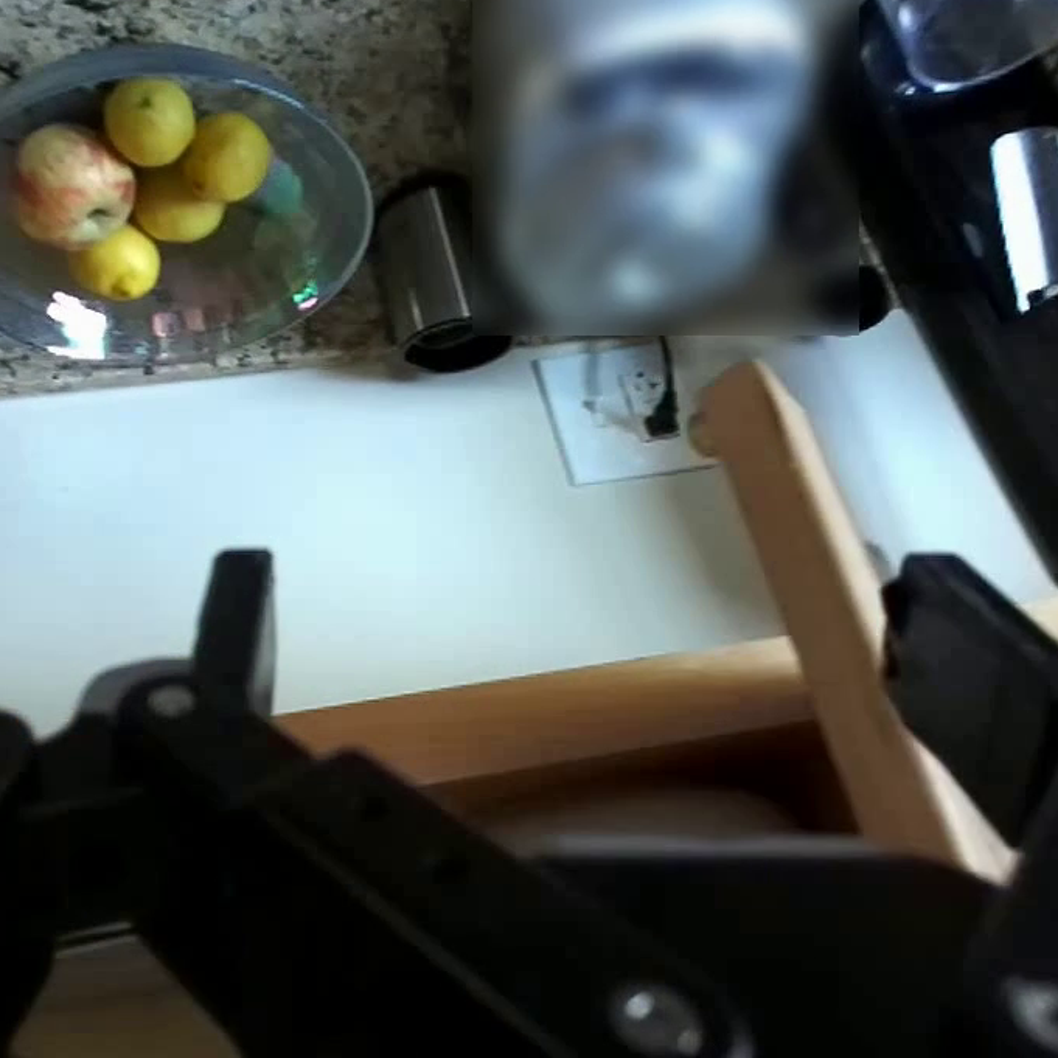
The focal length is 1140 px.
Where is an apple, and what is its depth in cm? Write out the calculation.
Position in the image: (73, 177)
Opposite edges: (74, 126), (74, 249)
Apparent size = 249 - 126 = 123 px
True size ≈ 8.2 cm
Depth = focal length * true size / apparent size = 1140 * 8.2 / 123 = 76.0 cm
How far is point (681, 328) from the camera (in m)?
0.999
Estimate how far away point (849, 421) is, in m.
0.995
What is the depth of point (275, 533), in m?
0.901
